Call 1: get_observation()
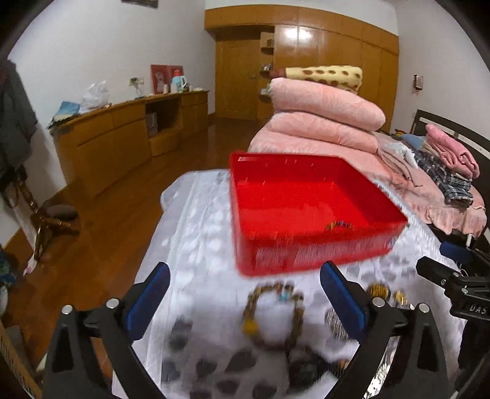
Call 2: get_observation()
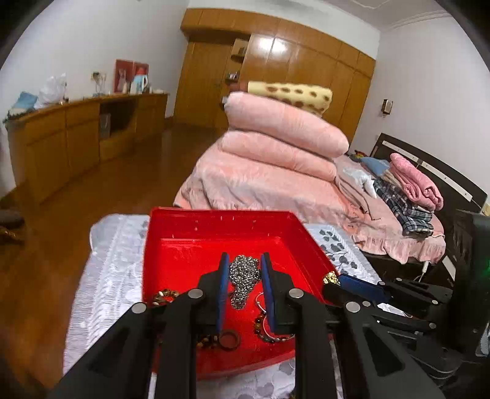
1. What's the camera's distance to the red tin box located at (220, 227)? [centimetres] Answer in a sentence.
Seen from the camera, the red tin box located at (220, 227) lies at a depth of 31.6 cm.
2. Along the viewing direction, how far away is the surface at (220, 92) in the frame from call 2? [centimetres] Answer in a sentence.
Along the camera's viewing axis, the surface at (220, 92) in the frame from call 2 is 305.8 cm out.
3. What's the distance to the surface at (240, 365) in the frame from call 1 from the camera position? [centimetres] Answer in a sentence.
The surface at (240, 365) in the frame from call 1 has a depth from the camera of 12.4 cm.
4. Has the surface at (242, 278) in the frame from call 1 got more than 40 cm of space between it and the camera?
nope
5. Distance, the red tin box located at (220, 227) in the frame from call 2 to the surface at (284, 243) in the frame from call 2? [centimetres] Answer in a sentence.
The distance from the red tin box located at (220, 227) in the frame from call 2 to the surface at (284, 243) in the frame from call 2 is 13.3 cm.
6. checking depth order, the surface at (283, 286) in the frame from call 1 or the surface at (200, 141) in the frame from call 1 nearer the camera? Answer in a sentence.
From the camera's viewpoint, the closer of the surface at (283, 286) in the frame from call 1 and the surface at (200, 141) in the frame from call 1 is the surface at (283, 286) in the frame from call 1.
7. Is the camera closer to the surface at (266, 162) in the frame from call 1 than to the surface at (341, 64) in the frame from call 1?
yep
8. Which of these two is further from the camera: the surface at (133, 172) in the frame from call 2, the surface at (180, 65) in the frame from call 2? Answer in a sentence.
Of the surface at (133, 172) in the frame from call 2 and the surface at (180, 65) in the frame from call 2, the more distant from the viewpoint is the surface at (180, 65) in the frame from call 2.
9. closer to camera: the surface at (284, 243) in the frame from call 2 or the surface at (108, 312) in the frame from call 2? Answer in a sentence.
Out of the surface at (284, 243) in the frame from call 2 and the surface at (108, 312) in the frame from call 2, closest to the camera is the surface at (108, 312) in the frame from call 2.
